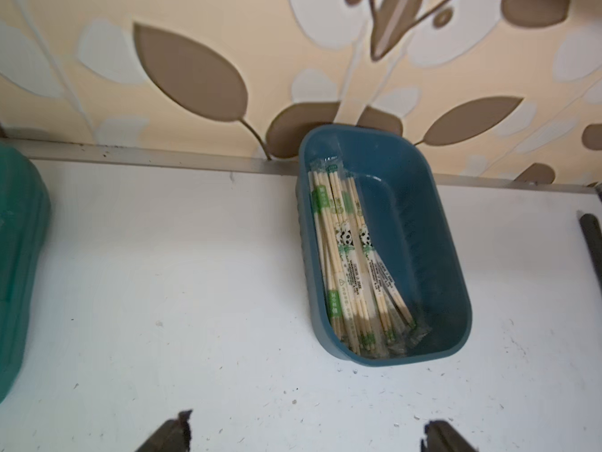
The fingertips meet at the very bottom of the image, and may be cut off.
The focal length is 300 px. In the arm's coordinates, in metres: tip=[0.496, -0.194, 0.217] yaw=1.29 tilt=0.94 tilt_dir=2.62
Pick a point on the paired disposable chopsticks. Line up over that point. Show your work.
Paired disposable chopsticks: pixel (347, 263)
Spot straight below the gripper: (238, 421)
Gap right in the image: about 0.106 m
Gap up in the image: about 0.151 m
Image right, in the arm's axes = (cos(yaw), sin(yaw)) = (cos(1.29), sin(1.29)) = (0.277, 0.961)
Image up, in the arm's axes = (-sin(yaw), cos(yaw)) = (-0.961, 0.277)
Move = gap right * image right + gap up * image up = 0.106 * (0.277, 0.961) + 0.151 * (-0.961, 0.277) = (-0.116, 0.144) m
Target = tip + move = (0.496, -0.194) + (-0.116, 0.144) = (0.380, -0.050) m
Distance to move = sqrt((-0.116)^2 + 0.144^2) = 0.185 m
Lined up to begin with (within 0.02 m)? 0.185 >= 0.02, so no
